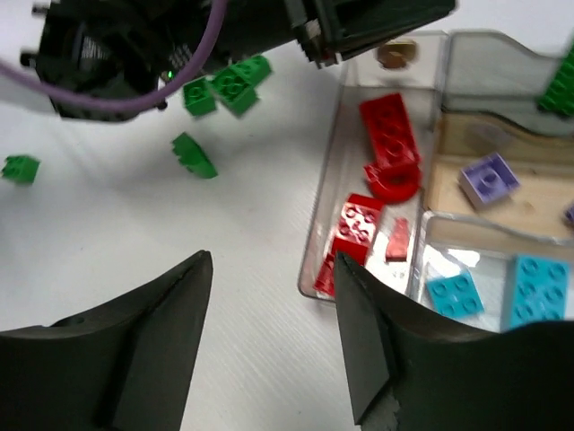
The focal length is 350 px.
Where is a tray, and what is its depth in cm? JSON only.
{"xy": [455, 244], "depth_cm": 28.1}
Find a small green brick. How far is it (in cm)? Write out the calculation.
Pixel: (21, 168)
Opposite edges: (15, 182), (24, 155)
Size in pixels = sqrt((24 - 15)^2 + (182 - 155)^2) = 28 px
True size ≈ 3.6 cm
Depth = focal length * true size / size in pixels = 350 * 3.6 / 28 = 45.0 cm
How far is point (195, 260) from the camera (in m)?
0.130
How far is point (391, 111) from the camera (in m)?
0.293
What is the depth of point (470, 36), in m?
0.277
